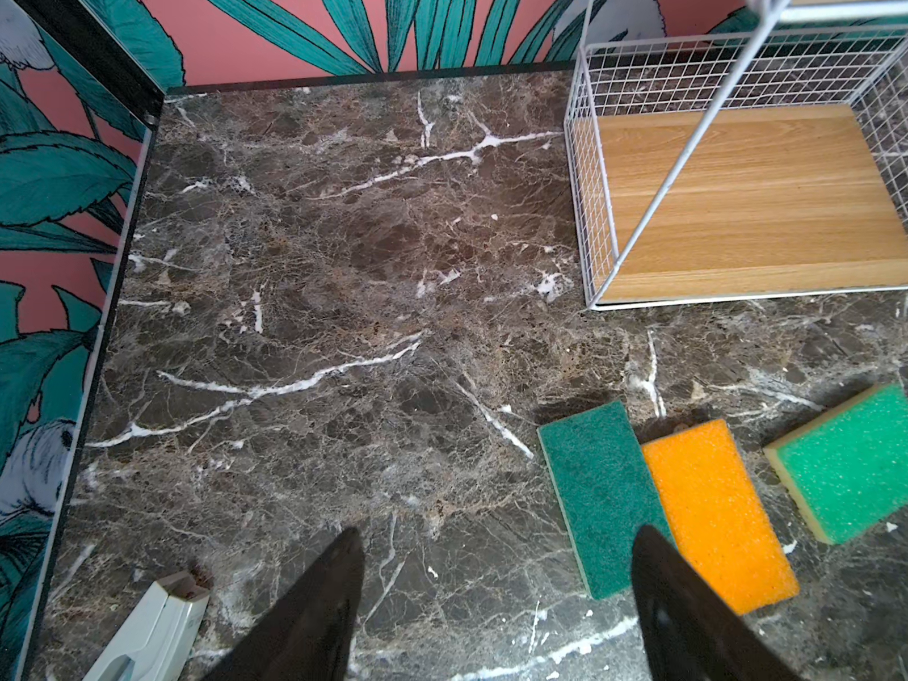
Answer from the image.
To move the green sponge at column 609, row 500 toward the middle of the image, do I slide it left or right? Answer: Left
Suppose the picture is rotated 180 degrees. Which side of the gripper would the orange sponge at column 727, row 542 then be on, left or right? Answer: Left
